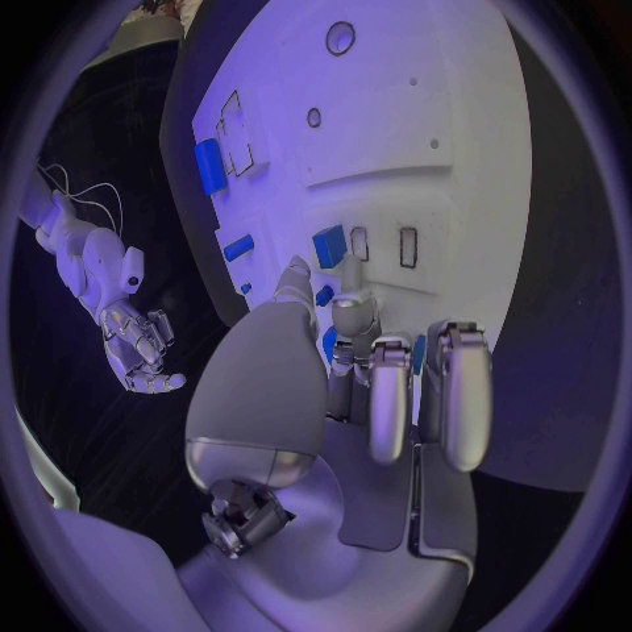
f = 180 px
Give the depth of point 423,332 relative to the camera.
About 14.0 cm
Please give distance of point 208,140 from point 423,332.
About 30.6 cm
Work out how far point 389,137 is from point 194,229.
About 48.2 cm
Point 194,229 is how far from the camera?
About 38.1 cm
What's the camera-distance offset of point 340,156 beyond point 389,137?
About 2.4 cm
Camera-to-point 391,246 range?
About 11.9 cm
